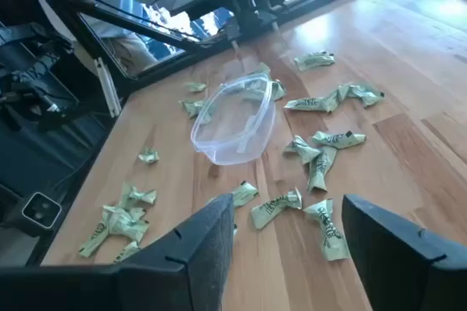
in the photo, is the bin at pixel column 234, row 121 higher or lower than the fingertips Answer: higher
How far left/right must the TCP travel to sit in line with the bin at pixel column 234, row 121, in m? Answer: 0.056 m to the left
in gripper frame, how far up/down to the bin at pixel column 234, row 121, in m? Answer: 0.045 m down
